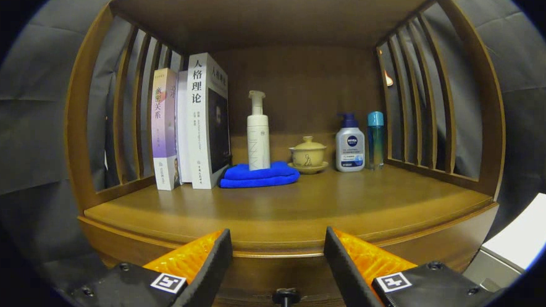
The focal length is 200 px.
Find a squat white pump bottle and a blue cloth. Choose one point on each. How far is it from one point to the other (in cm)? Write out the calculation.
Squat white pump bottle: pixel (259, 160), depth ≈ 38.1 cm
Blue cloth: pixel (281, 174), depth ≈ 33.7 cm
Difference across the image ≈ 4.8 cm
Depth difference = 38.1 - 33.7 = 4.4 cm
Distance = √(difference across the image² + depth difference²) = √(4.8² + 4.4²) = 6.5 cm
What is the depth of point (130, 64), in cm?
25.3
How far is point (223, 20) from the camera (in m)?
0.311
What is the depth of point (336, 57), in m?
0.469
